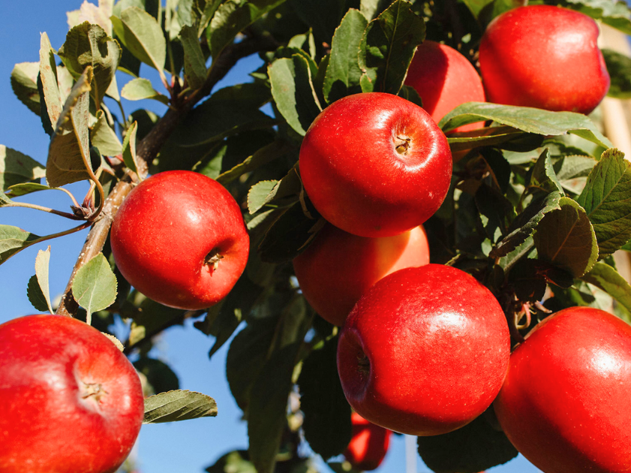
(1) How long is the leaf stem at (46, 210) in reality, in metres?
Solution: Around 0.035 metres.
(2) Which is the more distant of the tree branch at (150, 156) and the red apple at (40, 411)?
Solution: The tree branch.
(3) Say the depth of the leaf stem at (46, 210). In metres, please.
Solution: Around 0.350 metres.
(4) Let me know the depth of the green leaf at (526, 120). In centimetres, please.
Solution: Around 32.7 centimetres.
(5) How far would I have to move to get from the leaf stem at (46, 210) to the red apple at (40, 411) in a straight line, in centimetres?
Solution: Around 12.9 centimetres.
